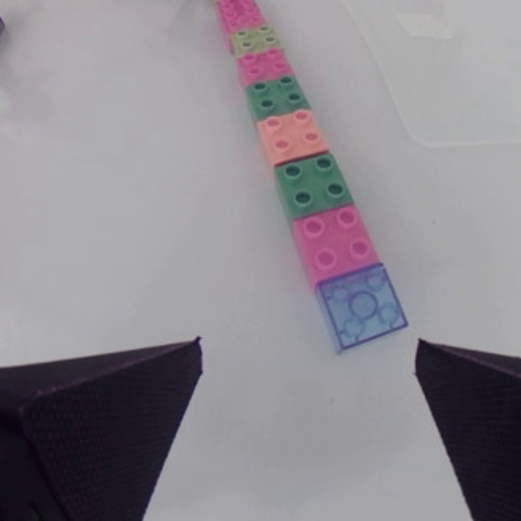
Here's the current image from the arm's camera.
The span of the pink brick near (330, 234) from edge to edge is 1.2 in.
